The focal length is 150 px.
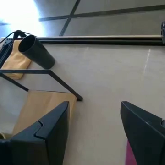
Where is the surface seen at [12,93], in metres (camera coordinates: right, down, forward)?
(-0.296, 0.046, 0.636)

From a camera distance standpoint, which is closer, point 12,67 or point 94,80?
point 94,80

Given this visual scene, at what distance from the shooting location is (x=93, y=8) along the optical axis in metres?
2.15

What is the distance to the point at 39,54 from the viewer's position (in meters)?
0.53

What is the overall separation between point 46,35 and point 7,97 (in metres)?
1.88

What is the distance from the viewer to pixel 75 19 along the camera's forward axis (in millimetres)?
2203

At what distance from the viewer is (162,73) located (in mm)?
408

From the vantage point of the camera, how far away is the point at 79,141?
0.42m

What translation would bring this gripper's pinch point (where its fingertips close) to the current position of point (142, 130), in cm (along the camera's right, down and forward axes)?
(1.9, 0.6, -3.3)

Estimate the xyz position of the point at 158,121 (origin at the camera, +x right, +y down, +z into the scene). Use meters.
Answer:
(0.038, 0.019, 0.073)

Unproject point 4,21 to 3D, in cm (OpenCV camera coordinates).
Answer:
(-166.1, -130.9, 319.8)

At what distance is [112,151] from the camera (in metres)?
0.37

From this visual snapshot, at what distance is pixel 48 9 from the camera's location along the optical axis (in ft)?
8.77

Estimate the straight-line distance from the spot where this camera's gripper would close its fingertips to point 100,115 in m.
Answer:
0.33

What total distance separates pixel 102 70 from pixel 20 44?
305mm

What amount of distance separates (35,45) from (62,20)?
6.677 ft

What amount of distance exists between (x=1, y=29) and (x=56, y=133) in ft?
11.88

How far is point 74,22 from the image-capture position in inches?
86.22

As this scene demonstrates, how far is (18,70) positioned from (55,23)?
2.20 m

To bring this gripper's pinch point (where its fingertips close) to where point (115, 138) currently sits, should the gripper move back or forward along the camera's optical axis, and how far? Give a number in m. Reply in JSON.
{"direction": "forward", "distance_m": 0.274}

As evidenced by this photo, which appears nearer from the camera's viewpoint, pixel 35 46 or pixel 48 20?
pixel 35 46

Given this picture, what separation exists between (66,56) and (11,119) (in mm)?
322

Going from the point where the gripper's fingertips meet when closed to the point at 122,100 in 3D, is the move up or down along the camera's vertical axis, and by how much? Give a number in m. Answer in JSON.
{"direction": "down", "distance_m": 0.033}

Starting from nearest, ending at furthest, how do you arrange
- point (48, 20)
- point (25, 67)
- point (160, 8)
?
1. point (25, 67)
2. point (160, 8)
3. point (48, 20)

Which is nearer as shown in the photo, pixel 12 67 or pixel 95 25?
pixel 12 67

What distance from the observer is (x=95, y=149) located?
1.286 ft

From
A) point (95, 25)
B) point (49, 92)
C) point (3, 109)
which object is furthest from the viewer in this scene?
point (95, 25)
